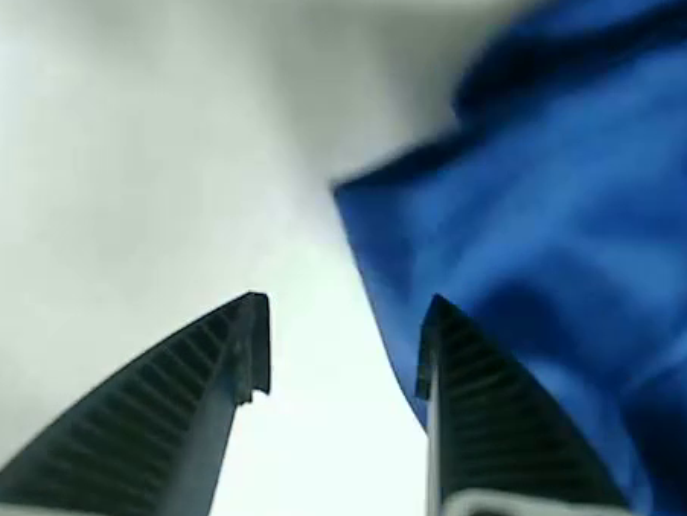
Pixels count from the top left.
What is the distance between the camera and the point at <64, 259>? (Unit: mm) about 177 millimeters
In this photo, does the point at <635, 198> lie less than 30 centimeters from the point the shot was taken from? yes
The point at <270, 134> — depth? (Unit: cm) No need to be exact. about 16 centimeters
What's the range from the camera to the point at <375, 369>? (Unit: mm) about 196 millimeters
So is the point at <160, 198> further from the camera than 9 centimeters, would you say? yes
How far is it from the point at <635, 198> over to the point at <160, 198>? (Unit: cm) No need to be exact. about 11 centimeters
